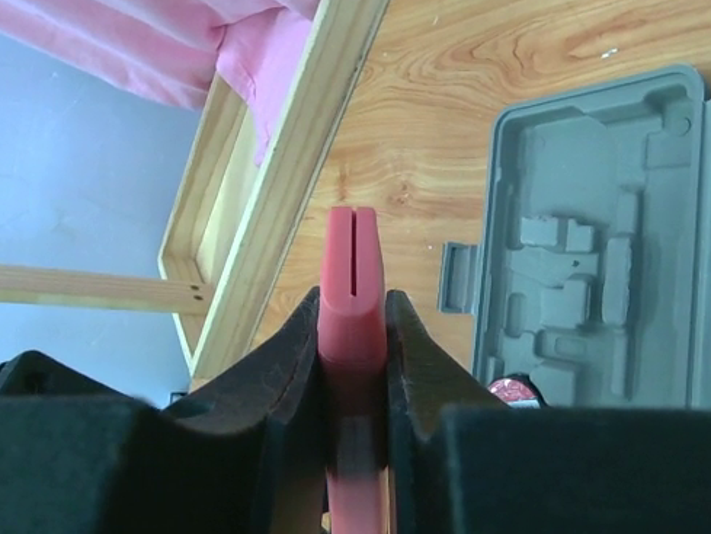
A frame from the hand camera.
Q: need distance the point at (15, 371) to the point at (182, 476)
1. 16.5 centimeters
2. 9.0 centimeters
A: 1
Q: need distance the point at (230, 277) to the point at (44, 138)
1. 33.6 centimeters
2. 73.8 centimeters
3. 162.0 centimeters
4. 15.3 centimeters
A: 1
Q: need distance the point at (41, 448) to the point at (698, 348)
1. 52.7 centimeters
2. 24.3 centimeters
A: 2
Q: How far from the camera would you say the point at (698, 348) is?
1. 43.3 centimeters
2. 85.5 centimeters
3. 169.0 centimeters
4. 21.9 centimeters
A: 4
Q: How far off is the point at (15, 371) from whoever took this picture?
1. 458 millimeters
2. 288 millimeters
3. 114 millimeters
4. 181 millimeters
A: 4
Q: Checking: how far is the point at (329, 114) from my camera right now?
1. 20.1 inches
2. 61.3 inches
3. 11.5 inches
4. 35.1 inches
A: 1
